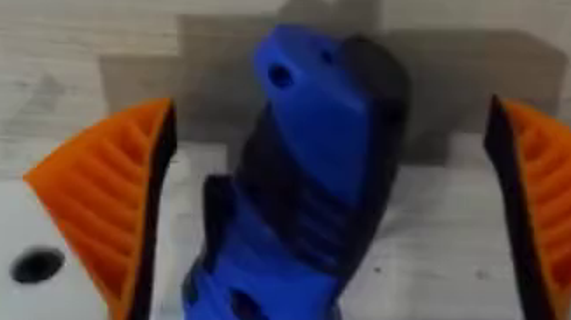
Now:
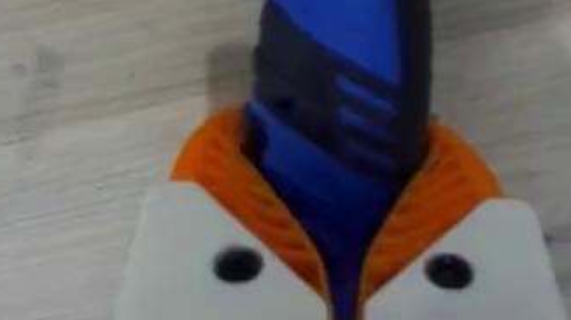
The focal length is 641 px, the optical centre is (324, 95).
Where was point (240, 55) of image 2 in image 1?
[224, 128]
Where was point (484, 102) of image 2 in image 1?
[416, 215]
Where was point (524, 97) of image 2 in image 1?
[449, 219]
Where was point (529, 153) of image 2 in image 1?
[439, 260]
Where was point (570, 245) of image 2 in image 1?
out of view
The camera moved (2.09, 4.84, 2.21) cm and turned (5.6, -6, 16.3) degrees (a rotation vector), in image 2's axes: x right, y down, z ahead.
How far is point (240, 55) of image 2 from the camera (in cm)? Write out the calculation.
Same point in image 1: (224, 128)
Lens distortion: small
With the camera's turn undone = (224, 128) rotated by (-5.6, 6, -16.3) degrees = (312, 207)
Parallax in y = 207 - 55 = 152 px
Pixels from centre = 207 - 95 = 112 px
Depth = (focal length × move down - pixels from centre × move ahead) / parallax = (641 × 4.84 - 112 × 2.21) / 152 = (3102.44 - 247.52) / 152 = 2854.92 / 152 = 18.8 cm
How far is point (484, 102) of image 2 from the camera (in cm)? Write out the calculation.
Same point in image 1: (416, 215)
Lens distortion: small
With the camera's turn undone = (416, 215) rotated by (-5.6, 6, -16.3) degrees = (529, 242)
Parallax in y = 242 - 102 = 140 px
Pixels from centre = 242 - 95 = 147 px
Depth = (focal length × move down - pixels from centre × move ahead) / parallax = (641 × 4.84 - 147 × 2.21) / 140 = (3102.44 - 324.87) / 140 = 2777.57 / 140 = 19.8 cm
